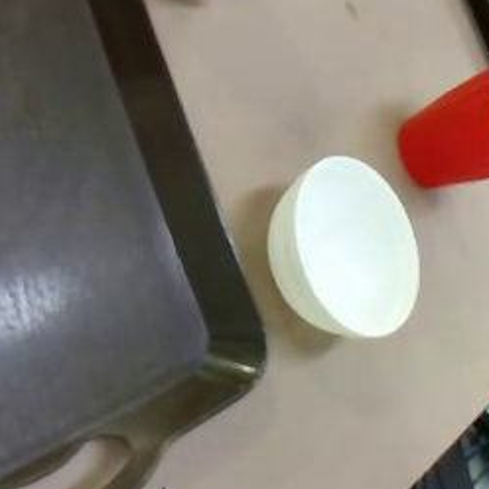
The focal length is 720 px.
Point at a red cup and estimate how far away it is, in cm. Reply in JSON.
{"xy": [488, 129], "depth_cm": 52.3}
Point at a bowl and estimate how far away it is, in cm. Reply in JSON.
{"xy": [342, 251], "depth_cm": 42.9}
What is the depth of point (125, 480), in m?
0.288
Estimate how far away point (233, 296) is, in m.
0.381
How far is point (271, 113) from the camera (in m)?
0.480
